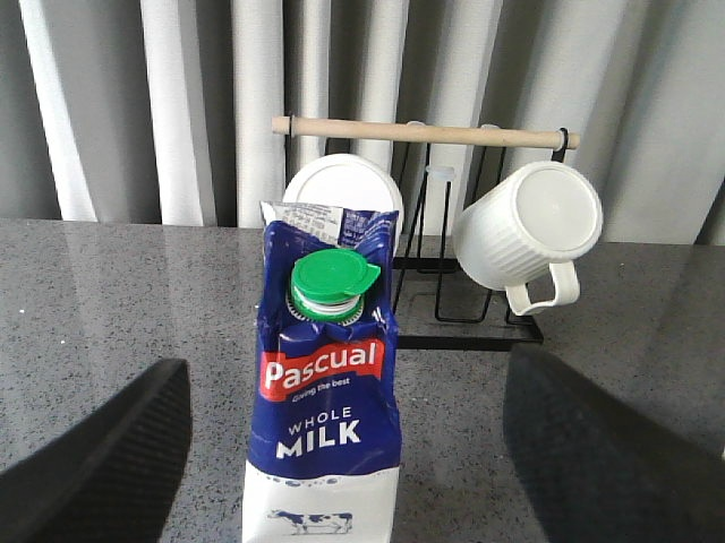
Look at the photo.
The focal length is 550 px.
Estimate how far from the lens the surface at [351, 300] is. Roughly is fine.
21 centimetres.
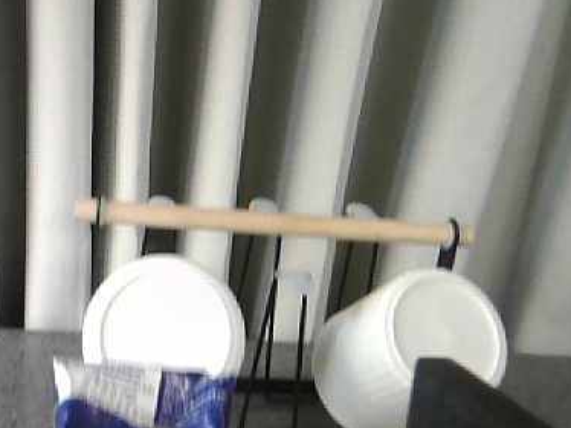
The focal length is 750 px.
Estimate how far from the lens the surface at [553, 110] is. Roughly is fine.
65 centimetres.
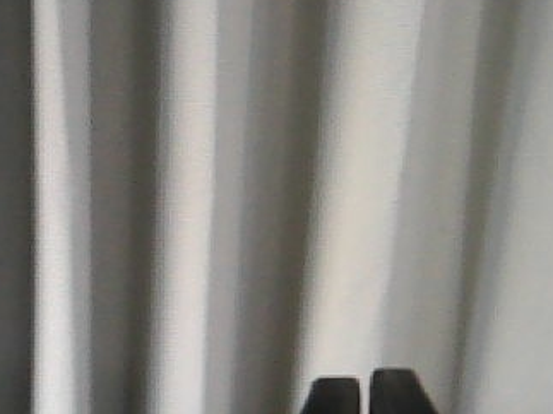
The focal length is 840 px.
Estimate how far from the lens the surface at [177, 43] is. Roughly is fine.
53 centimetres.
